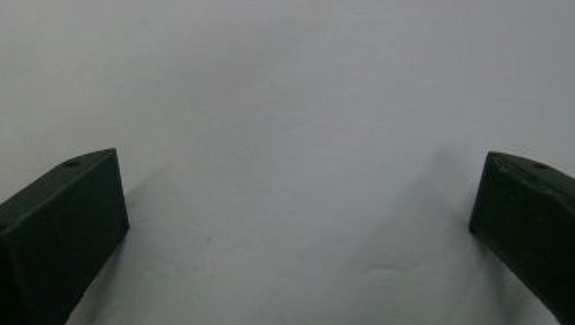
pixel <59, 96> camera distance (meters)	0.11
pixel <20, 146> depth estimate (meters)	0.10
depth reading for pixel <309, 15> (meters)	0.13
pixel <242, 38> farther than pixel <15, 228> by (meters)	0.07
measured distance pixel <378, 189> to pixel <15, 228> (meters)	0.08
